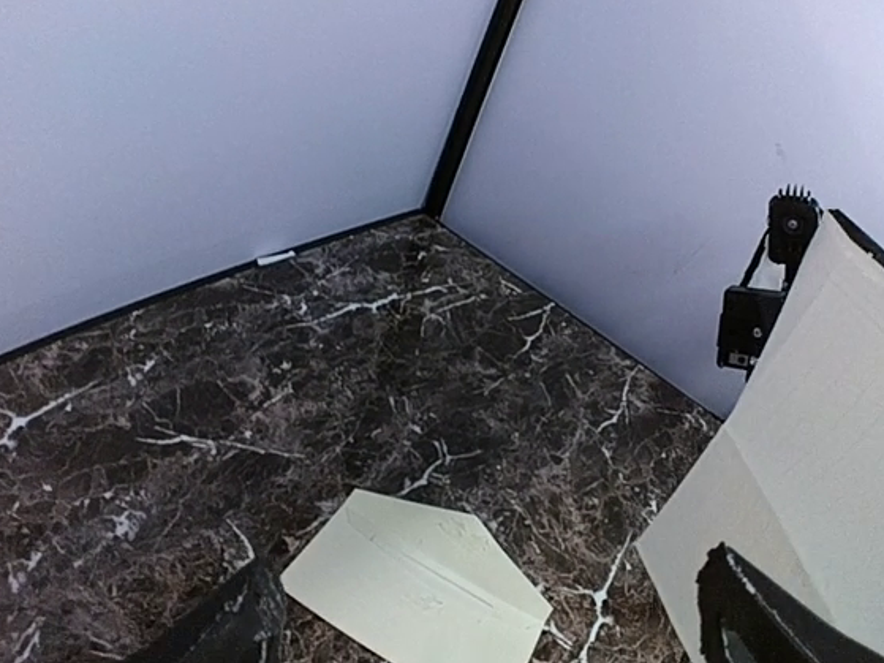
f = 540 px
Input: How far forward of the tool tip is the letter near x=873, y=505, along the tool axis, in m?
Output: 0.044 metres
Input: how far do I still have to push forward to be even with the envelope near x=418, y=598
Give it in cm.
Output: 21.7 centimetres
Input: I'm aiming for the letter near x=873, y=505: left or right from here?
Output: Right
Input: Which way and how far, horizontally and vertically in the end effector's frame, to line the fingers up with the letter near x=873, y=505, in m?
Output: 0.136 metres right, 0.040 metres down
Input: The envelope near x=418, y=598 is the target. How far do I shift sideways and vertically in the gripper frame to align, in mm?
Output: 59 millimetres left, 321 millimetres down
